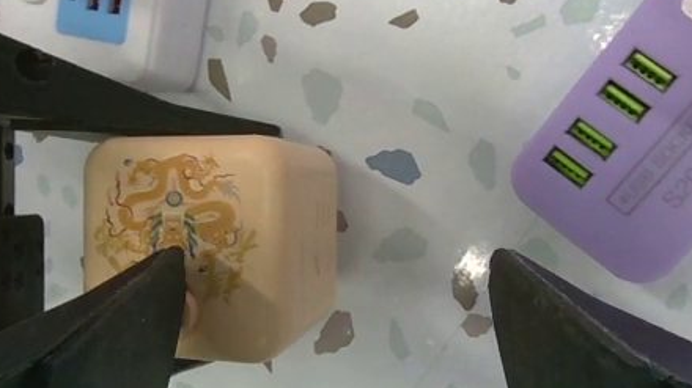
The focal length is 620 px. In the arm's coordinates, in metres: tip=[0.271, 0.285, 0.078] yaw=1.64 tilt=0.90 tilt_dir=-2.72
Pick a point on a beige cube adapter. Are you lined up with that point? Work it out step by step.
Beige cube adapter: at (246, 203)
Where the gripper would land if lowered straight down: (417, 232)
Offset right in the image ≈ -0.020 m
Offset up in the image ≈ 0.014 m
Image right, in the arm's axes = (cos(yaw), sin(yaw)) = (cos(1.64), sin(1.64)) = (-0.069, 0.998)
Image up, in the arm's axes = (-sin(yaw), cos(yaw)) = (-0.998, -0.069)
Move = offset right * image right + offset up * image up = -0.020 * (-0.069, 0.998) + 0.014 * (-0.998, -0.069) = (-0.013, -0.021) m
Goal = tip + move = (0.271, 0.285) + (-0.013, -0.021) = (0.258, 0.264) m
Distance to move = sqrt((-0.013)^2 + (-0.021)^2) = 0.025 m
Lined up (within 0.02 m)? 0.025 >= 0.02, so no
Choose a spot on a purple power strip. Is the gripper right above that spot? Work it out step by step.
Purple power strip: at (680, 168)
Where the gripper would land if lowered straight down: (417, 232)
Offset right in the image ≈ 0.077 m
Offset up in the image ≈ 0.023 m
Image right, in the arm's axes = (cos(yaw), sin(yaw)) = (cos(1.64), sin(1.64)) = (-0.069, 0.998)
Image up, in the arm's axes = (-sin(yaw), cos(yaw)) = (-0.998, -0.069)
Move = offset right * image right + offset up * image up = 0.077 * (-0.069, 0.998) + 0.023 * (-0.998, -0.069) = (-0.028, 0.075) m
Goal = tip + move = (0.271, 0.285) + (-0.028, 0.075) = (0.243, 0.360) m
Distance to move = sqrt((-0.028)^2 + 0.075^2) = 0.080 m
Lined up (within 0.02 m)? 0.080 >= 0.02, so no
